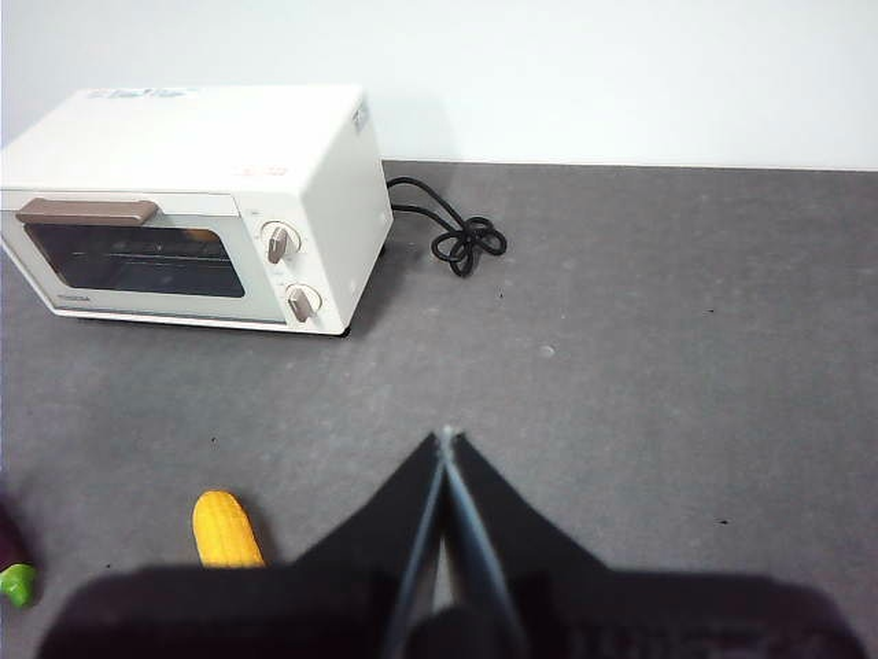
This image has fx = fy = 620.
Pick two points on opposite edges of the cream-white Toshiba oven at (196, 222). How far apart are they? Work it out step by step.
Actual size ≈ 27.1 cm
Edges: (196, 88), (196, 324)
Size in pixels = 324 - 88 = 236 px
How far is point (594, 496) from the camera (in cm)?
52.9
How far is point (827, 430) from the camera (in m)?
0.553
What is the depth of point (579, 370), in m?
0.630
